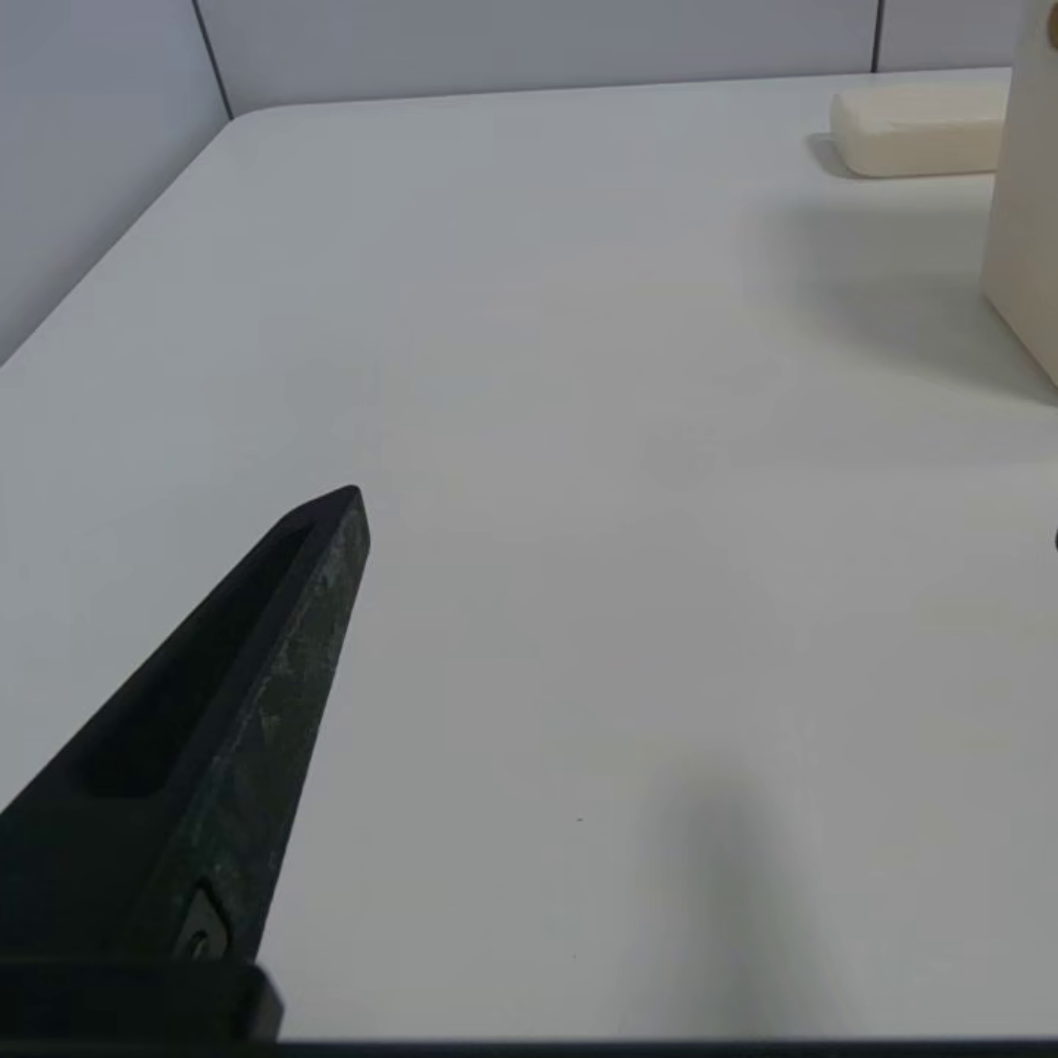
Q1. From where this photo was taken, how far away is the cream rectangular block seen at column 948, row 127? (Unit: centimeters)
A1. Around 43.8 centimeters

